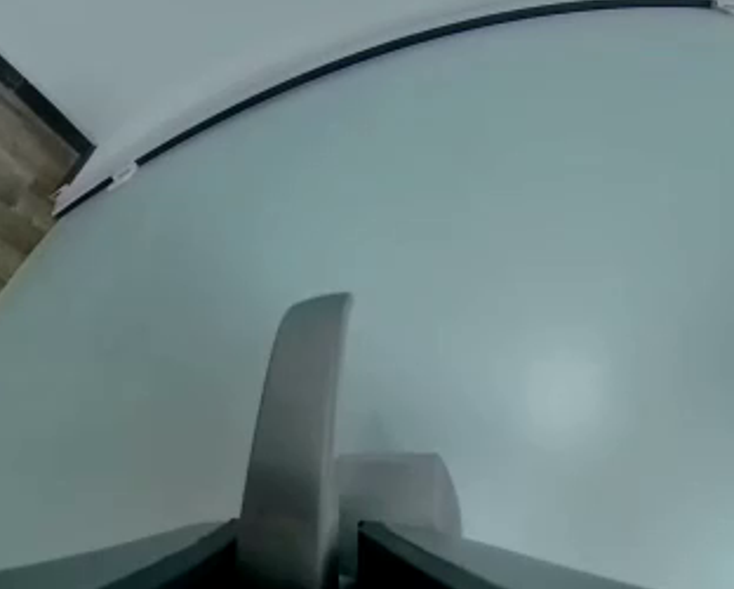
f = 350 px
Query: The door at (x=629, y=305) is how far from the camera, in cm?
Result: 24.1 centimetres.
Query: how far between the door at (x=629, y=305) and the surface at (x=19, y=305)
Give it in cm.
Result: 110.6 centimetres.
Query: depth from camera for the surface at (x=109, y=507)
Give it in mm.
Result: 268 millimetres.
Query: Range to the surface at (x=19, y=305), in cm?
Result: 63.0 centimetres.
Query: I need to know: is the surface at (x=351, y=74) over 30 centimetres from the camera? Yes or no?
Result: Yes.
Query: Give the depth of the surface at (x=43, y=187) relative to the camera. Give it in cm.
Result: 76.5 centimetres.
